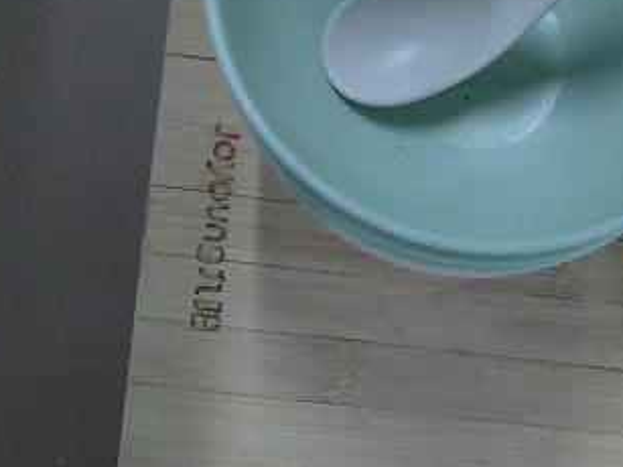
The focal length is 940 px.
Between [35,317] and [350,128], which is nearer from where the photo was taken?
[350,128]

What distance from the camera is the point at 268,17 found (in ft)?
0.809

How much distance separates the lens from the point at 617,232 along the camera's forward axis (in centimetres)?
21.1

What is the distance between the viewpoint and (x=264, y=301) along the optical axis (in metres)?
0.325

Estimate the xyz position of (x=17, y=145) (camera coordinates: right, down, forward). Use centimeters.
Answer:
(-10.3, -3.1, 35.0)

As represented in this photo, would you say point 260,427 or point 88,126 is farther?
point 88,126

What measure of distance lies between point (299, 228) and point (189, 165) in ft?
0.140

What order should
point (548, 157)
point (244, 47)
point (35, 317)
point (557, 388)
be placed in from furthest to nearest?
point (35, 317), point (557, 388), point (548, 157), point (244, 47)

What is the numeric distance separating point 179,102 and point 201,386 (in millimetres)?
97

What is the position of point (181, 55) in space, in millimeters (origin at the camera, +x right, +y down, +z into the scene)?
(-43, -60, 332)

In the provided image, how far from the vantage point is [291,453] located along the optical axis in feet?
1.053

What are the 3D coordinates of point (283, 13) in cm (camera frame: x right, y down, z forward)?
(-0.7, -5.7, 25.2)

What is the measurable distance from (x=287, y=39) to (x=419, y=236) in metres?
0.074

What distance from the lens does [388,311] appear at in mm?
321

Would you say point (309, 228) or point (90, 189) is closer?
point (309, 228)

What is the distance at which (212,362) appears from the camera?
1.066ft

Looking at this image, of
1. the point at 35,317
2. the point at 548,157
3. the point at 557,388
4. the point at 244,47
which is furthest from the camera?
the point at 35,317

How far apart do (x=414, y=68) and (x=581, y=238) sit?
0.075 meters

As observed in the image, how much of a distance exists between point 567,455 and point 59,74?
0.224m

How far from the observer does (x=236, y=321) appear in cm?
32.5

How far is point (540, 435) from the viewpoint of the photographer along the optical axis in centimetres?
31.5

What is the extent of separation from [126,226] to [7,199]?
0.141ft

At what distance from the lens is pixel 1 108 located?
351 mm
